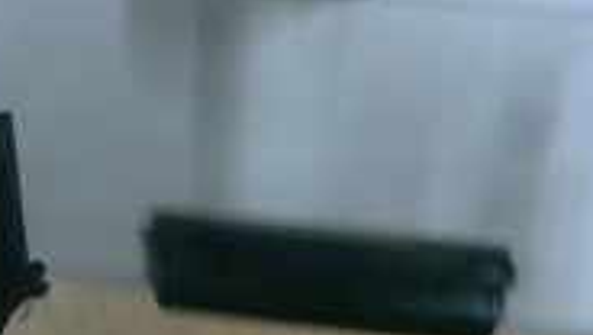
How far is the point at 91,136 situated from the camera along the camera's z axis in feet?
0.439

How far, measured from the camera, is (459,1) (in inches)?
4.88

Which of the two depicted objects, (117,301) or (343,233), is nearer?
(343,233)

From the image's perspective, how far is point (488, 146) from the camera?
0.131 m

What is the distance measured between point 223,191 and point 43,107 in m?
0.039

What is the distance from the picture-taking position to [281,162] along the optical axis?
5.21 inches

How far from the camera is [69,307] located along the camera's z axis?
305 mm

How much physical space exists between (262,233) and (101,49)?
0.153 ft

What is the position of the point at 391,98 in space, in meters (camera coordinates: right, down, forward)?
(0.017, -0.013, 0.129)

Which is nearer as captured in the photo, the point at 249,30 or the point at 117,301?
the point at 249,30

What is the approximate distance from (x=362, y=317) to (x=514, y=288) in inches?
1.18

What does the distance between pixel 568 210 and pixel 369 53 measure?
49mm

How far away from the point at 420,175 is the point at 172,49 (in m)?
0.052

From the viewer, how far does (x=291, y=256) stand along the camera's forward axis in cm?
13.7

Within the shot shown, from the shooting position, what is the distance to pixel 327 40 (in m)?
0.126

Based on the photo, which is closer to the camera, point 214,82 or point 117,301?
point 214,82

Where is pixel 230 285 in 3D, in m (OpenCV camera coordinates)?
(-0.013, 0.023, 0.140)

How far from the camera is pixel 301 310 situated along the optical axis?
0.465 feet

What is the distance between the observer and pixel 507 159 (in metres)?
0.132

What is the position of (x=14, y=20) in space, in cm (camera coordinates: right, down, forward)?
(-5.4, -2.8, 13.0)

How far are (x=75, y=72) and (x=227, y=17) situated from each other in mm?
31
